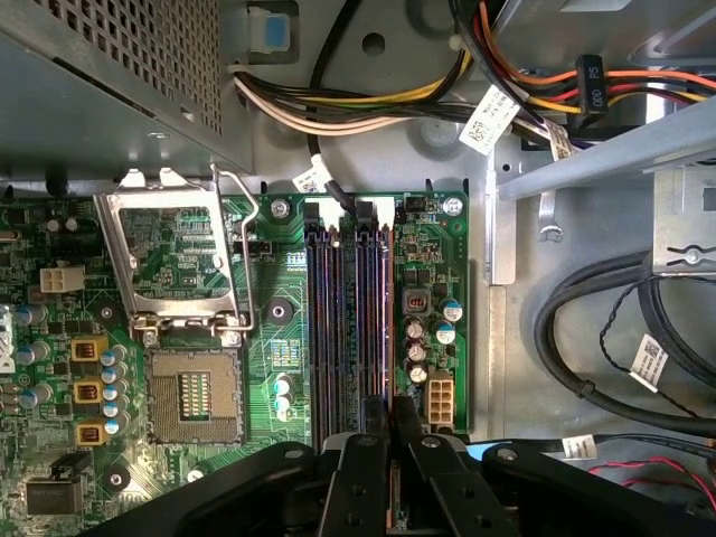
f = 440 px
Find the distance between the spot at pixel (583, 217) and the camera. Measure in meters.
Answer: 0.199 m
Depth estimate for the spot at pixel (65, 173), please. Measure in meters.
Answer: 0.179 m
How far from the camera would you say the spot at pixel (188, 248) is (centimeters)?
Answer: 18.8 cm
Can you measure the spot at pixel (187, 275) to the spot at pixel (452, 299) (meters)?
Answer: 0.113 m
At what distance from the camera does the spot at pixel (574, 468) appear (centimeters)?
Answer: 9.6 cm
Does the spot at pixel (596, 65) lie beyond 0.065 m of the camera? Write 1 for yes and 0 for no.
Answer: 1
